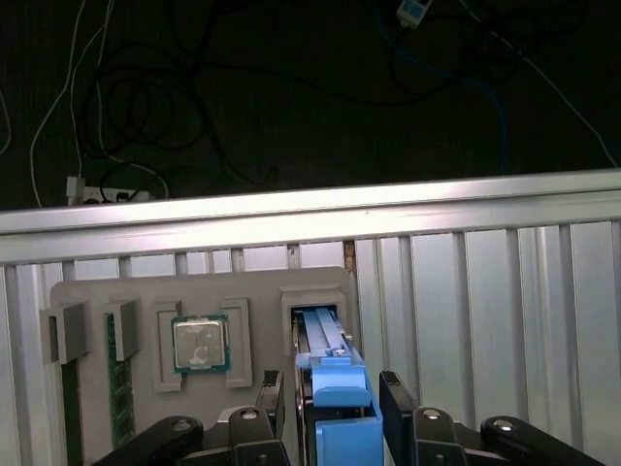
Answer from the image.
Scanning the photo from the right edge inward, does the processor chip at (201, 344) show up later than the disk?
yes
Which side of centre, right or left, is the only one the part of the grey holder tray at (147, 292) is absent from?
right
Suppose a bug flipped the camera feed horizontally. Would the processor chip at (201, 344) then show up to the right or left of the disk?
right
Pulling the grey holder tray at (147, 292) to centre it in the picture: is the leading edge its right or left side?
right
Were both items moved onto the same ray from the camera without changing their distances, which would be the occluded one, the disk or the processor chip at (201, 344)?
the processor chip
